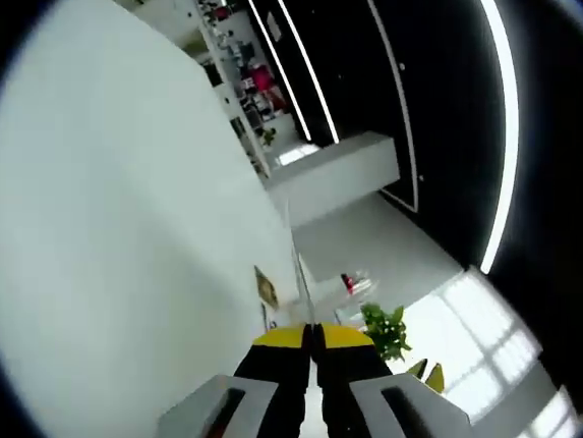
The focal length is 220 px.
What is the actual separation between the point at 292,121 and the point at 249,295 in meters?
5.602

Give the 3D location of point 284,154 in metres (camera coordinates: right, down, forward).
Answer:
(-0.199, -1.666, 5.414)

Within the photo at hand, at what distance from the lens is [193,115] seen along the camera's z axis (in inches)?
14.02

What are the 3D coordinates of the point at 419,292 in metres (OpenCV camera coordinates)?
(1.602, 0.932, 2.260)

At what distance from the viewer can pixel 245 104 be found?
389.3 centimetres

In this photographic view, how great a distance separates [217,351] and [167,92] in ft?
1.132

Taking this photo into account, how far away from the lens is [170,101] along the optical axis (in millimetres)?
254

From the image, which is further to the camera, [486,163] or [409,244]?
[409,244]

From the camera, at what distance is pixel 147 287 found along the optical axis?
0.346 ft

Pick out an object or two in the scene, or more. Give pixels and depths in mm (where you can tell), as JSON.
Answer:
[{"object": "white wall", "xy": [106, 232]}, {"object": "green plant", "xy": [384, 326], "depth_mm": 878}, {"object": "bright ceiling light strip", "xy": [511, 120]}]

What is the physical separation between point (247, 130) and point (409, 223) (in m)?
2.866

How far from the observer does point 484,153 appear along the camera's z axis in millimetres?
1440

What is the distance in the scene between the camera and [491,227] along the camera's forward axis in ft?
4.811

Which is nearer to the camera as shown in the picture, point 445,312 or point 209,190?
point 209,190

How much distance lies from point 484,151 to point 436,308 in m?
1.888

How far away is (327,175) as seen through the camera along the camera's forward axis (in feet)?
9.452

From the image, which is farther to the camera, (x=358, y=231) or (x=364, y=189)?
(x=358, y=231)

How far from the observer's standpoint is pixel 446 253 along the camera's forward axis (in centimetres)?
248.3
